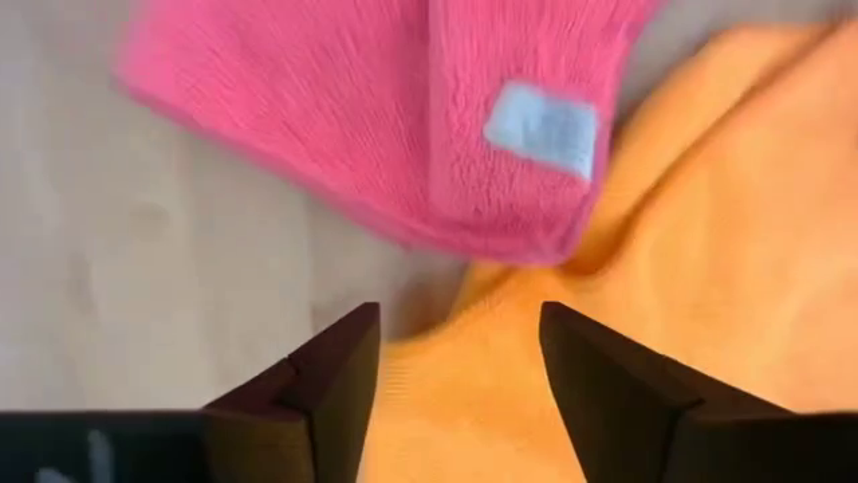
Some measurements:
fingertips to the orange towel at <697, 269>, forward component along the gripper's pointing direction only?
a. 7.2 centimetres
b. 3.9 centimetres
b
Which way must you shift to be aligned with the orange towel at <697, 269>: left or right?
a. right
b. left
a
